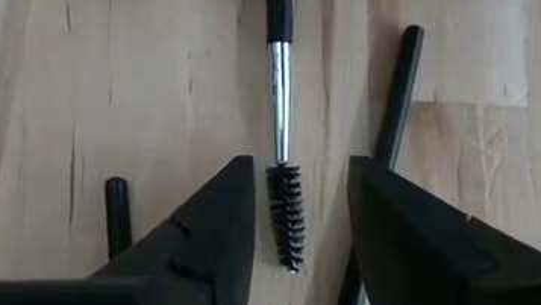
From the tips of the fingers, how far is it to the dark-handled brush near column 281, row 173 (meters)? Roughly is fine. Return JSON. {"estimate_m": 0.01}
